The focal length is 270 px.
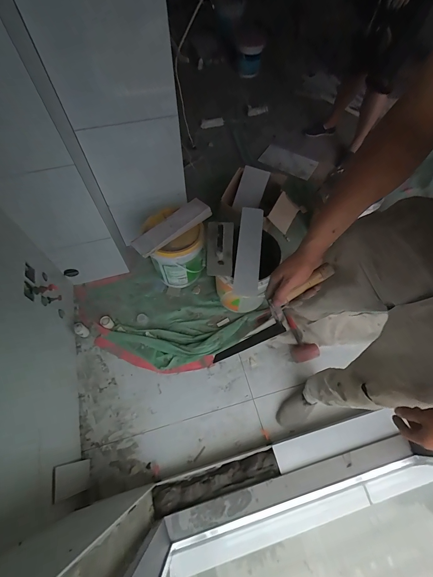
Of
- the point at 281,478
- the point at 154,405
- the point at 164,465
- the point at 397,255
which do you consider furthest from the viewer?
the point at 154,405

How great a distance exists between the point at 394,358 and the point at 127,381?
44.37 inches

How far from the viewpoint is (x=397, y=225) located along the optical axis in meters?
0.564

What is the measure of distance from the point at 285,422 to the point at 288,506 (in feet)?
0.980

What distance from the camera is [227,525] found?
992mm

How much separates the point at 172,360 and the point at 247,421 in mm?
449

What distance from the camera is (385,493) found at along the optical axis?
3.475ft

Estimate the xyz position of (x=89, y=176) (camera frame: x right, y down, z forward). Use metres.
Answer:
(-0.568, -0.503, 1.229)

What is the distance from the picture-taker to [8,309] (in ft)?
4.030

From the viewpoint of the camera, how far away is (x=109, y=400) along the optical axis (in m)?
1.285

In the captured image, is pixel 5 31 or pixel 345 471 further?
pixel 345 471

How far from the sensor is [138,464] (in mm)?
1167

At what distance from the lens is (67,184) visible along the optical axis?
3.375 feet

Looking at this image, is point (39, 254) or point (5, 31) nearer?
point (5, 31)

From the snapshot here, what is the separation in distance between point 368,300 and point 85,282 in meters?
1.395

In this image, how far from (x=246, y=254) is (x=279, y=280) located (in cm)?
73.7

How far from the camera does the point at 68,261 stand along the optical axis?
1.364 m

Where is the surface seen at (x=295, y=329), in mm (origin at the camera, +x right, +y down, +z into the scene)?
(412, 212, 1434)

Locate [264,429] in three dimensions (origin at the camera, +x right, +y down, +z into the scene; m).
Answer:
(0.217, 0.631, 1.232)

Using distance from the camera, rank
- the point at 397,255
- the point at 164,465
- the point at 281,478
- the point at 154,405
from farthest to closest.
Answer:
the point at 154,405, the point at 164,465, the point at 281,478, the point at 397,255

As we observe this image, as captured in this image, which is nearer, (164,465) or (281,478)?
(281,478)

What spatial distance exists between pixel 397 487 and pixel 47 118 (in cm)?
187.7

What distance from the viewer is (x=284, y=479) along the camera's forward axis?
1063 millimetres
